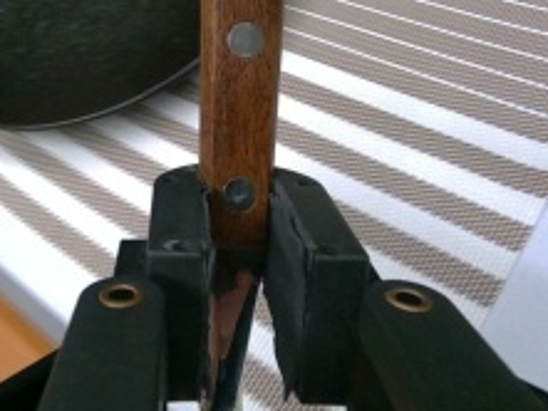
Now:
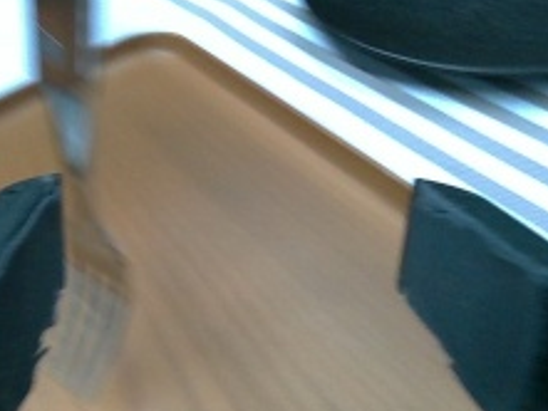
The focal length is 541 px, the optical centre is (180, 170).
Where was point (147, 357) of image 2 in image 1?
out of view
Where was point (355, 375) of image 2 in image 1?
out of view
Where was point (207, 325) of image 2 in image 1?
out of view
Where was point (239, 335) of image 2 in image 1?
out of view
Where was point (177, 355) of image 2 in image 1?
out of view
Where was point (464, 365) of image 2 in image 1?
on the gripper
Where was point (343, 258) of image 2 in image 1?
out of view
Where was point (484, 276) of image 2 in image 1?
on the gripper
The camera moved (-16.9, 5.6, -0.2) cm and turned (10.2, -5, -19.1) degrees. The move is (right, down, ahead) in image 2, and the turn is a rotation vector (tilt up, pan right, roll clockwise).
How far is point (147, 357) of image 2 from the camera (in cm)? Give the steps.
Match in image 1: out of view, so can't triangulate
Estimated depth ≈ 19.5 cm
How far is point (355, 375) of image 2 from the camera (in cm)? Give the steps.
Match in image 1: out of view, so can't triangulate
Estimated depth ≈ 17.8 cm
